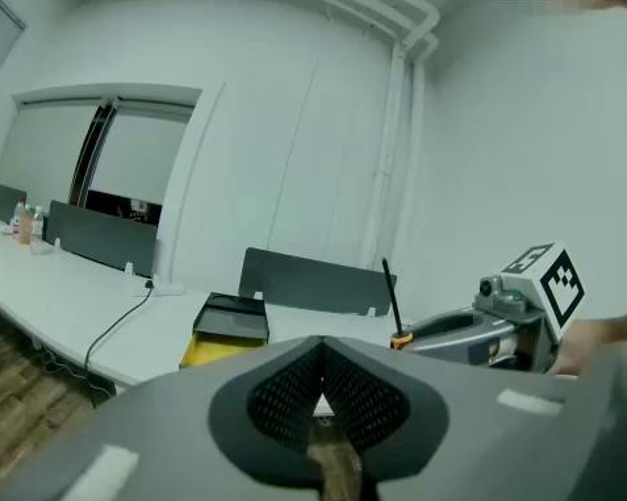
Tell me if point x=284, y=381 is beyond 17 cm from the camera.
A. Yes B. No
B

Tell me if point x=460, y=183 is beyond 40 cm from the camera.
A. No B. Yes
B

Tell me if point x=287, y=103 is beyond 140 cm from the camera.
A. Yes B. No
B

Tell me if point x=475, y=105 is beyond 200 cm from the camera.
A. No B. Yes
A

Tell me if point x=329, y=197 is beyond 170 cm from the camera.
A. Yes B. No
B

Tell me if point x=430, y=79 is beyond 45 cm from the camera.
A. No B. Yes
B

